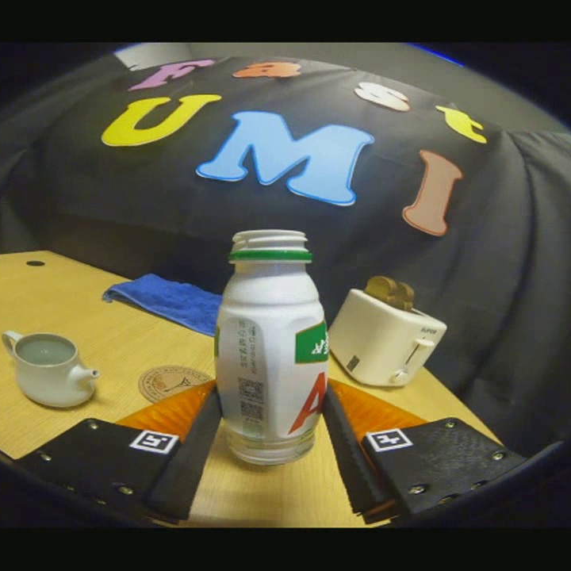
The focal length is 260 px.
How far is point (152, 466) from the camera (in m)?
0.058
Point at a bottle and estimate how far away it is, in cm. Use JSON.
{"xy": [270, 323], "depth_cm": 10.5}
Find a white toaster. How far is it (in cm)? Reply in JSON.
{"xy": [392, 358], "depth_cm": 35.4}
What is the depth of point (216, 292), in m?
0.611
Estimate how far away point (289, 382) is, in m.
0.111
